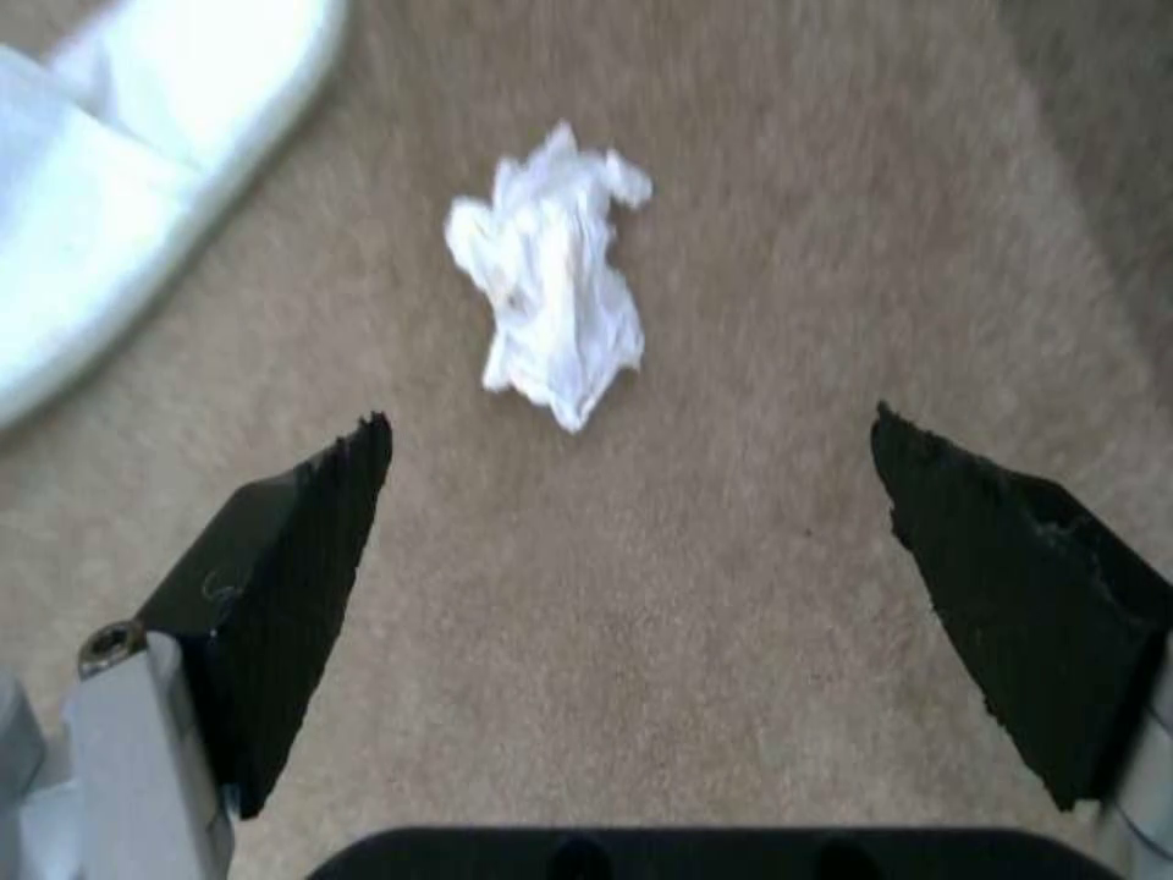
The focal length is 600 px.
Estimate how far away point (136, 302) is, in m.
0.259
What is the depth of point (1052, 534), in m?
0.083
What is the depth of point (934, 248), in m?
0.317
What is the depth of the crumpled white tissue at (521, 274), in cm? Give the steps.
Physical size ≈ 7.8 cm
Edge pixels: (462, 271), (626, 281)
Size in the image = √((626 − 462)² + (281 − 271)²) = 164 px
Depth = focal length × physical size / size in the image = 600 × 7.8 / 164 = 28.5 cm
